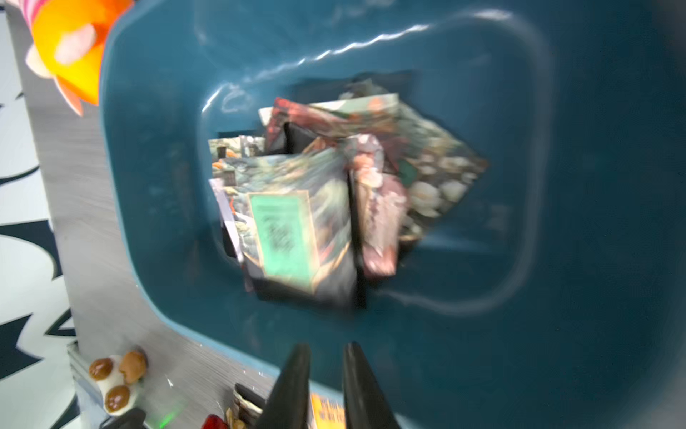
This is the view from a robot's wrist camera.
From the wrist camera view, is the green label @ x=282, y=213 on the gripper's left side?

Yes.

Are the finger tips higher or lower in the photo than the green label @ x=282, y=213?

Lower.

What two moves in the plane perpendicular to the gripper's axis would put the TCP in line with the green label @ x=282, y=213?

Left by 0.026 metres, up by 0.035 metres.

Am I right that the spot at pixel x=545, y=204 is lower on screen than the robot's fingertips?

No.

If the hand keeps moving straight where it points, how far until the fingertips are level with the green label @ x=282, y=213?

0.044 metres.

